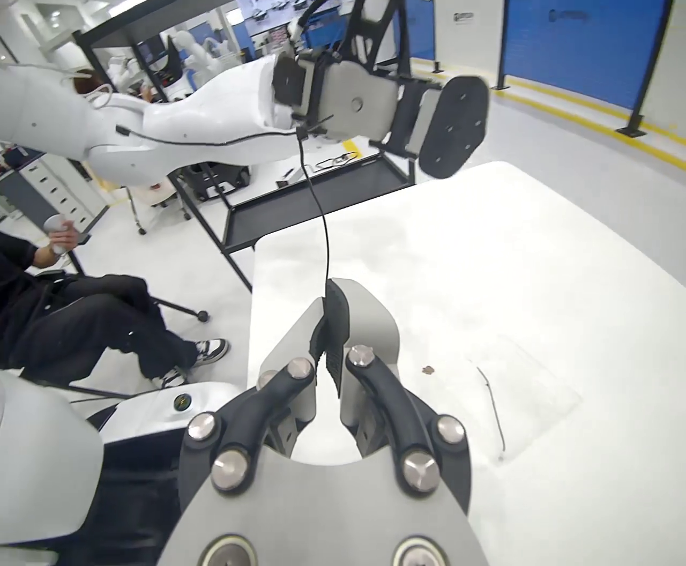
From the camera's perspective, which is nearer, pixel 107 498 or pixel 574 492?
pixel 574 492

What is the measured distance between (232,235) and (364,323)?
35.01 inches

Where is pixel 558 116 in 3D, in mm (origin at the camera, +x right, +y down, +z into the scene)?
(1395, -1021, 1523)

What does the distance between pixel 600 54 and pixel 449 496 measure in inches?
73.72

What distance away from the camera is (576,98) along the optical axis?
1291 mm

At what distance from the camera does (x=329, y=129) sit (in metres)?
0.186

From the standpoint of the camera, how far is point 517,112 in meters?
1.727

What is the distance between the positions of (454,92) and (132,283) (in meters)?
0.891

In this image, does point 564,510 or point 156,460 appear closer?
point 564,510

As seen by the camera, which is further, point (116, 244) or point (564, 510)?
point (116, 244)

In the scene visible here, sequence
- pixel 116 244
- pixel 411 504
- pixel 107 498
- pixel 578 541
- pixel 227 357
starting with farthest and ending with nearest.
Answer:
pixel 116 244 → pixel 227 357 → pixel 107 498 → pixel 578 541 → pixel 411 504

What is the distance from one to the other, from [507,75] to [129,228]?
2.887 meters

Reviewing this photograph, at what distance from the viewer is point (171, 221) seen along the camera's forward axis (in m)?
1.893

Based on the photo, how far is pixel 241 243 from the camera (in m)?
0.851

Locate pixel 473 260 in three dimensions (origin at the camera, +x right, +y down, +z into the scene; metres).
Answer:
(0.214, -0.029, 0.402)

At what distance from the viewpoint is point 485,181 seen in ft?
1.679

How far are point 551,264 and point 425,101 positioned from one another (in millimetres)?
336

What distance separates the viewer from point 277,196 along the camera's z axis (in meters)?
1.006

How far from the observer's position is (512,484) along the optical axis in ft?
0.747

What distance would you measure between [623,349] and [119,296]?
3.357ft

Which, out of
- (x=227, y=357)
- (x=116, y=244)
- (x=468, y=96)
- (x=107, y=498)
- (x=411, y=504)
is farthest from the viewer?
(x=116, y=244)

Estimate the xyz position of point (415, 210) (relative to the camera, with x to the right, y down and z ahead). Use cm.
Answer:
(15.2, -12.8, 49.5)

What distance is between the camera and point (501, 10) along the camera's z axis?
4.808ft
